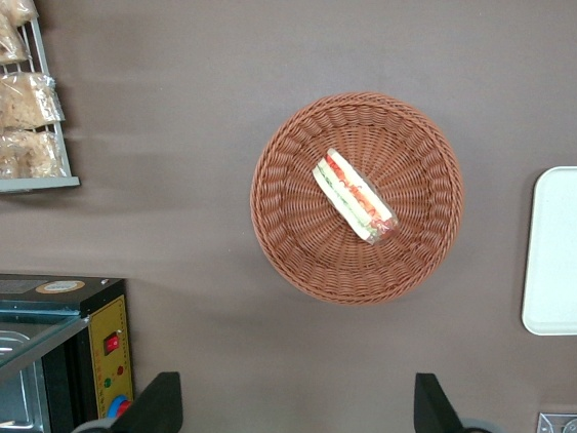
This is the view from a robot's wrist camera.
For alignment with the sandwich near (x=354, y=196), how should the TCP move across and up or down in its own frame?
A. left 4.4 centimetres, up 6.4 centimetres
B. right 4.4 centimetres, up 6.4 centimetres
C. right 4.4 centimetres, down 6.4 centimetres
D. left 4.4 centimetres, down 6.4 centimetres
B
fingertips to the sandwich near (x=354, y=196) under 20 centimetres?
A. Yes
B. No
B
